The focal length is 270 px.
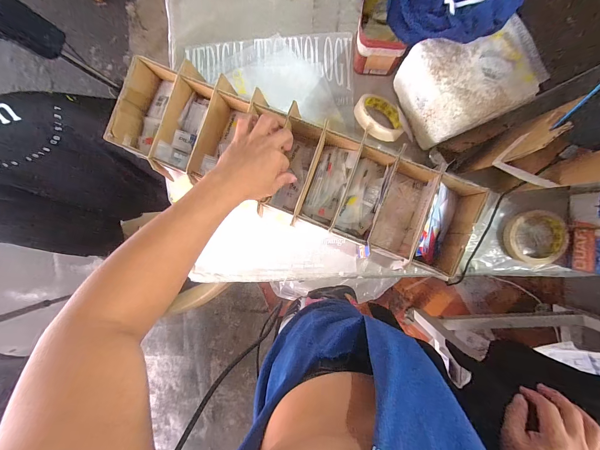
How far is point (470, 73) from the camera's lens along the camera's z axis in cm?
37.6

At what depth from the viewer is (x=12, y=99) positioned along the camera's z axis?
0.490 m

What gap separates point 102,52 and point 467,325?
89.46 inches

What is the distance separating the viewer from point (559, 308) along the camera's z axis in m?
1.162

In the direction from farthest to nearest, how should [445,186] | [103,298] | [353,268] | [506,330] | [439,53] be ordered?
[506,330] > [353,268] > [445,186] > [439,53] > [103,298]

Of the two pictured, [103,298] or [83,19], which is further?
[83,19]

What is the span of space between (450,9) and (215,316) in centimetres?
138.8

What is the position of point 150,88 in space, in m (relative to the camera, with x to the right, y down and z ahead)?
(-0.274, -0.249, 0.486)

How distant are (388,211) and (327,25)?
1.214 ft

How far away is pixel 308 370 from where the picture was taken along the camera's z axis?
384 millimetres

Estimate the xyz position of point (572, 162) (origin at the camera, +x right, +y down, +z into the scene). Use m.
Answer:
(0.352, -0.081, 0.344)

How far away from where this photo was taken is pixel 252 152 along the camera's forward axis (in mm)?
360

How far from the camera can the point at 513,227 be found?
1.568 feet

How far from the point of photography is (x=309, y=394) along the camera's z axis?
1.089 feet

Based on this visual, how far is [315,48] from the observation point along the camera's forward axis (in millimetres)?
505

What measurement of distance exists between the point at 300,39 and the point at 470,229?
0.458 metres

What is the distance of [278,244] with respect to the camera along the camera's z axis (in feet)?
1.714

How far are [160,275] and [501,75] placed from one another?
1.673ft

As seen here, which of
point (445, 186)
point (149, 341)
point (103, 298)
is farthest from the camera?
point (149, 341)

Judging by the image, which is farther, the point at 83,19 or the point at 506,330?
the point at 83,19

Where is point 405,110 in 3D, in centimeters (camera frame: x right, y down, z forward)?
(19.1, -20.8, 48.2)

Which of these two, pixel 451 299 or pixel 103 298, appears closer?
pixel 103 298

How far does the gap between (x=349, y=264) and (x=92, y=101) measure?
0.666 meters
